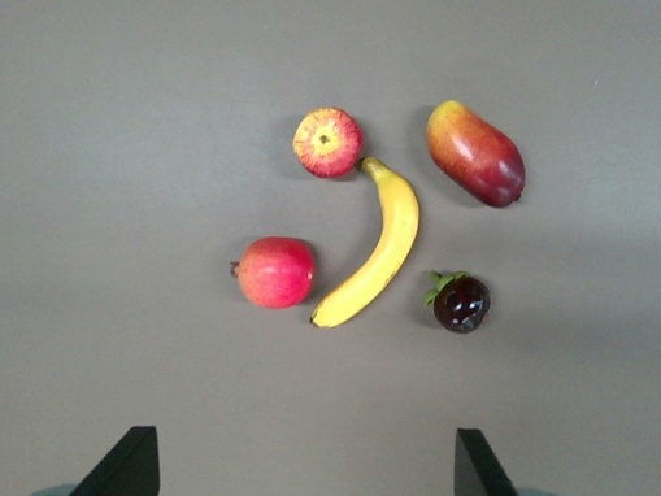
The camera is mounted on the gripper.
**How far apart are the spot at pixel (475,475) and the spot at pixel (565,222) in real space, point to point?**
47.5 cm.

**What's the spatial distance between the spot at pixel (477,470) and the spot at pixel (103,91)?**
58.5 cm.

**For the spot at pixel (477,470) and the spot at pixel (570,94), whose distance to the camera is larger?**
The spot at pixel (570,94).

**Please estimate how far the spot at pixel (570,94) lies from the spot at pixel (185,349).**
51.4 cm.

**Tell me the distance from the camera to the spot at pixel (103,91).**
57.3 cm.

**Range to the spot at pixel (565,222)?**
53.9 cm.

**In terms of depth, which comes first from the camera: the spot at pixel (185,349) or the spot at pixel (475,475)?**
The spot at pixel (475,475).

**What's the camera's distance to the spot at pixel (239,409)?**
59.6 cm.

